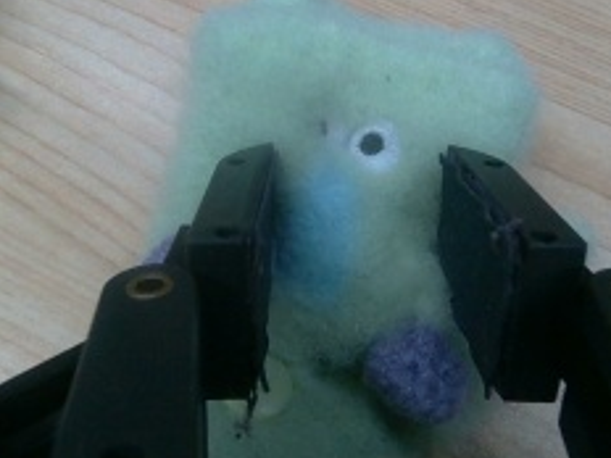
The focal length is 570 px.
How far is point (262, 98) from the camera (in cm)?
9.6
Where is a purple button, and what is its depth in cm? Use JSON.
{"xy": [417, 369], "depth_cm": 8.1}
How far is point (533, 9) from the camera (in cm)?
14.7
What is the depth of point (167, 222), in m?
0.112
